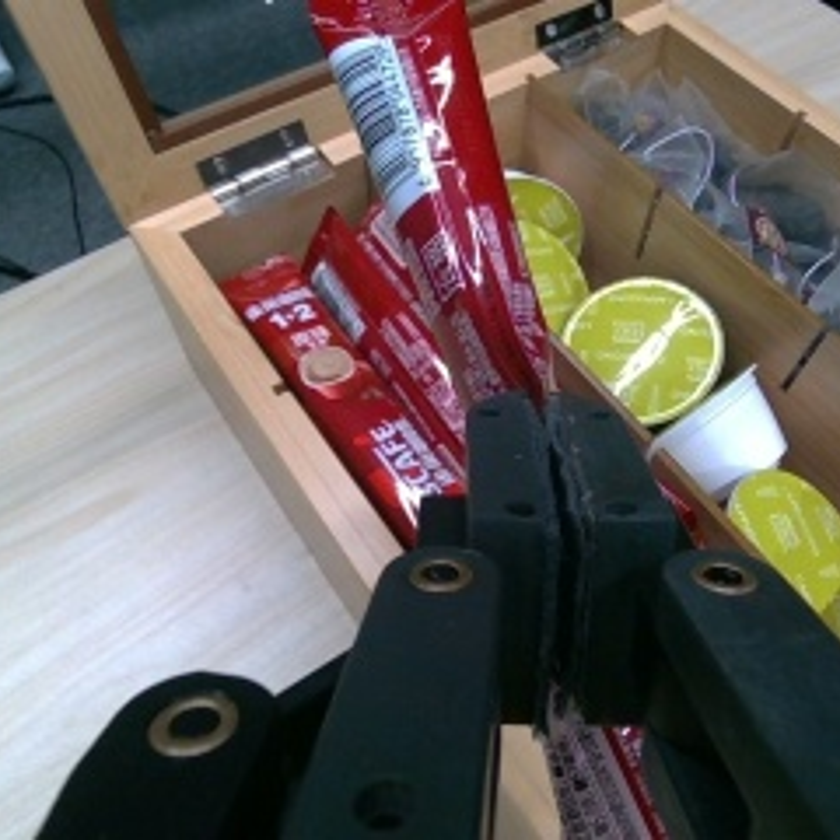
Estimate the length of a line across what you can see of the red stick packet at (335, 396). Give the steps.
True span: about 2.1 cm
Edge pixels: (312, 414), (372, 371)
Span in pixels = sqrt((372 - 312)^2 + (414 - 371)^2) = 74 px
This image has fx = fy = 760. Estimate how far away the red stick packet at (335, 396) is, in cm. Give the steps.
Depth = focal length * true span / span in pixels = 760 * 2.1 / 74 = 21.6 cm
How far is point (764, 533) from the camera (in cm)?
21.2
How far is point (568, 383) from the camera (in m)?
0.21
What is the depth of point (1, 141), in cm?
127.4
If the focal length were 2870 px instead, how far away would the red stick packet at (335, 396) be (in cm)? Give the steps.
Depth = focal length * true span / span in pixels = 2870 * 2.1 / 74 = 81.4 cm
